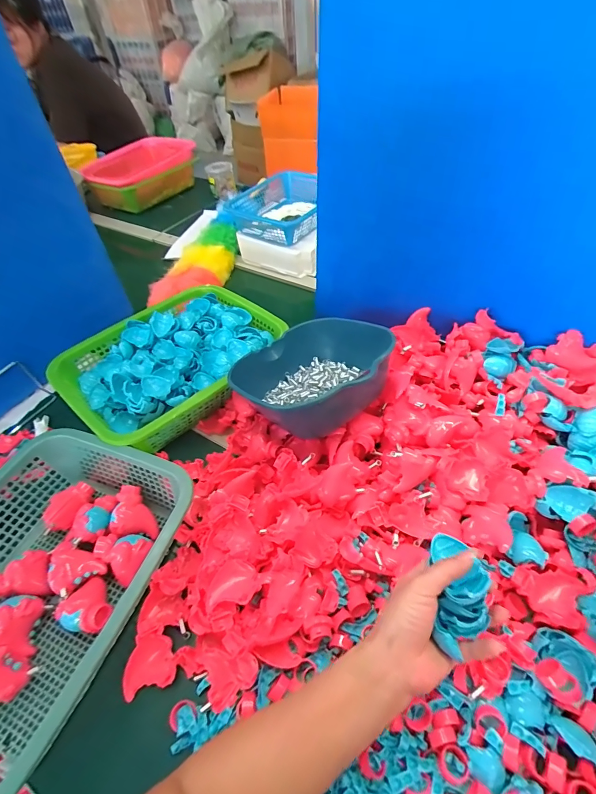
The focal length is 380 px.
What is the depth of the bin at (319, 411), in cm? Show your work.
Opposite edges: (257, 411), (390, 329)
Actual size ~ 22.7 cm
Size in the image = sqrt((390 - 257)**2 + (411 - 329)**2) = 156 px
Distance = focal length * actual size / size in the image = 380 * 22.7 / 156 = 55.3 cm
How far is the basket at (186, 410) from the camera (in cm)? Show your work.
Opposite edges: (82, 422), (254, 303)
Actual size ~ 35.8 cm
Size in the image = sqrt((254 - 82)**2 + (422 - 303)**2) = 209 px
Distance = focal length * actual size / size in the image = 380 * 35.8 / 209 = 65.1 cm
